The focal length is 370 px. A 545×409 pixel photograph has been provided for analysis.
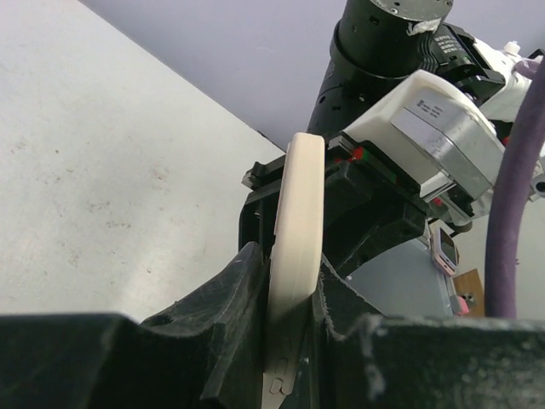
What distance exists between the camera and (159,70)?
2.254 feet

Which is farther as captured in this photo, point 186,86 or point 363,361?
point 186,86

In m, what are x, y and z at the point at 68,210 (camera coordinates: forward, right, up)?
(0.437, -0.233, -0.006)

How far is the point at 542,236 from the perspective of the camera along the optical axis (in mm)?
2238

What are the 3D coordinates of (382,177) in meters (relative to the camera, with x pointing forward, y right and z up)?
(0.187, 0.057, 0.014)

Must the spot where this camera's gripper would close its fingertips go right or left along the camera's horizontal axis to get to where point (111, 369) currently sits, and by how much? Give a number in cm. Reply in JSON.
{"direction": "left", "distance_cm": 2.0}

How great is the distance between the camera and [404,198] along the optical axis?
193mm

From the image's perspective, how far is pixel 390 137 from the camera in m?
0.179

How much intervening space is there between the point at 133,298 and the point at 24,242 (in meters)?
0.123

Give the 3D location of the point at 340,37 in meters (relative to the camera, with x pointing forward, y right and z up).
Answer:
(0.226, 0.042, 0.103)

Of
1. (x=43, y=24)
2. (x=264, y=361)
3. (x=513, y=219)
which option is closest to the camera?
(x=513, y=219)

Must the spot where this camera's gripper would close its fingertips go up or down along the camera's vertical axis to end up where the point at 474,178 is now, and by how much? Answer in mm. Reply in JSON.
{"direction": "up", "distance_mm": 30}

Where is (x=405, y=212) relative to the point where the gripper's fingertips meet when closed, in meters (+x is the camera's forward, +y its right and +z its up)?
(0.045, 0.066, 0.014)

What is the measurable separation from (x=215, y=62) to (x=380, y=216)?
0.633 meters

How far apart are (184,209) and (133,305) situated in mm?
163

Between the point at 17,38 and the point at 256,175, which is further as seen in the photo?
the point at 17,38

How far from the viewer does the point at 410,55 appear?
212mm

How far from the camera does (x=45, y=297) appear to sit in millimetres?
374

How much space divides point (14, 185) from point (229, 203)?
11.24 inches

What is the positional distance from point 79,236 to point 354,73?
354 millimetres

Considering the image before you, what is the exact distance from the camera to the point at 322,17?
0.667m

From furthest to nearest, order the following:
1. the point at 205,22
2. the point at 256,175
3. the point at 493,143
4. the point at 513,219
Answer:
1. the point at 205,22
2. the point at 256,175
3. the point at 493,143
4. the point at 513,219

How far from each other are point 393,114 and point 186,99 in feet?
1.906

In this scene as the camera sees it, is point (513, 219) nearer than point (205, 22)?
Yes

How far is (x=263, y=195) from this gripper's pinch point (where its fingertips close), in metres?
0.090

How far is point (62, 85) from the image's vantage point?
1.740ft

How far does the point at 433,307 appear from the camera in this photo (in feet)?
2.799
